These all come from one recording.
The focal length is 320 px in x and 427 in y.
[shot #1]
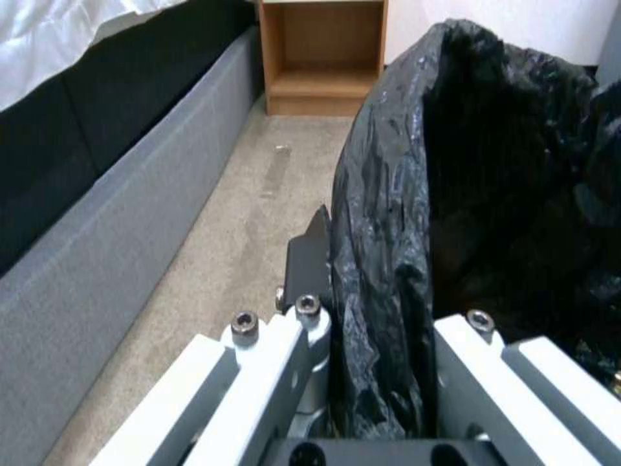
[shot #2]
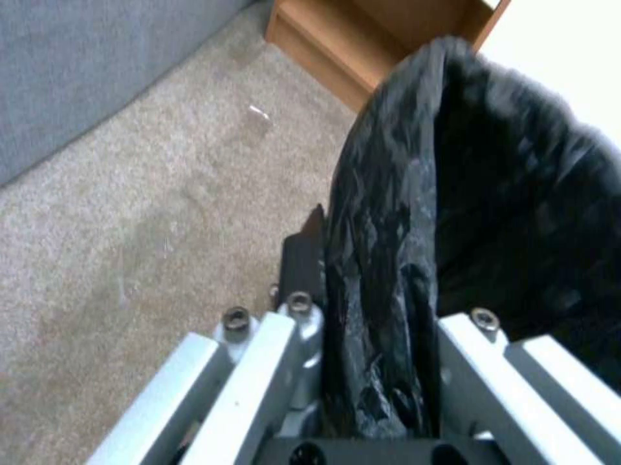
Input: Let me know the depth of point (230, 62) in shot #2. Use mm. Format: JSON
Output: {"estimate_mm": 624}
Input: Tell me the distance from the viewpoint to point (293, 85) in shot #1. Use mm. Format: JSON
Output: {"estimate_mm": 1118}
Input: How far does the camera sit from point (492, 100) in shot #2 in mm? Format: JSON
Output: {"estimate_mm": 165}
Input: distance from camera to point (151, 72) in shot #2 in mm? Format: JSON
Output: {"estimate_mm": 483}
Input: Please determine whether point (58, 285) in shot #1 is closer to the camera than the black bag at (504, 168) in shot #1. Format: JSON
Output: {"estimate": false}
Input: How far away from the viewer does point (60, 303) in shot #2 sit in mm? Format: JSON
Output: {"estimate_mm": 318}
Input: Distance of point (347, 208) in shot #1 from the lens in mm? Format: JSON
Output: {"estimate_mm": 110}
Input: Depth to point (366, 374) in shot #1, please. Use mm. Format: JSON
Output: {"estimate_mm": 91}
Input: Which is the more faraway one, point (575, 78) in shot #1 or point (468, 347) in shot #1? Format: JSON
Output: {"estimate": "point (575, 78) in shot #1"}
